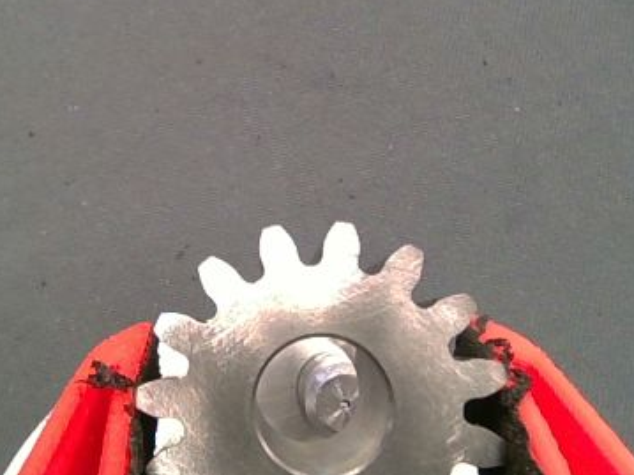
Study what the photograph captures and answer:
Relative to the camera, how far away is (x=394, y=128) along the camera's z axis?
16.1 cm

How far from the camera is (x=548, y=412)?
7.9 centimetres

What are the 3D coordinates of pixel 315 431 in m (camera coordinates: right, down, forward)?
(0.000, 0.022, 0.079)

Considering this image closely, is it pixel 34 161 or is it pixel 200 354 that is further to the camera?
pixel 34 161

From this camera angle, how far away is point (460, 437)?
0.08 meters

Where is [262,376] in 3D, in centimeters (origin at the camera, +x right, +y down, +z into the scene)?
(-0.6, 1.6, 7.9)

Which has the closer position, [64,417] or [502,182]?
[64,417]

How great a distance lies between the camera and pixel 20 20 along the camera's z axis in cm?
15.8

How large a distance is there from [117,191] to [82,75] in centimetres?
3.0

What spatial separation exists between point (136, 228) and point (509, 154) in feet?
0.29

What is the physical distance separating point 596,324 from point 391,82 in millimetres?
72

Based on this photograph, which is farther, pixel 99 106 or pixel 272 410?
pixel 99 106

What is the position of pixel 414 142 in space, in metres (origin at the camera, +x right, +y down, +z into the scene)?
(0.023, -0.023, 0.161)

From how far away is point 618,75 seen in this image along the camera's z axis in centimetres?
16.6

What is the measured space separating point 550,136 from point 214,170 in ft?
0.26

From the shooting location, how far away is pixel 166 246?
156 mm

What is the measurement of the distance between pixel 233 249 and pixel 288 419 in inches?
3.20

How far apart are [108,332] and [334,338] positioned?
0.297 ft

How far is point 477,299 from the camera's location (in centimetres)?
16.0

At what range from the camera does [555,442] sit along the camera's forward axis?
0.08 m

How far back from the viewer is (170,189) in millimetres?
157
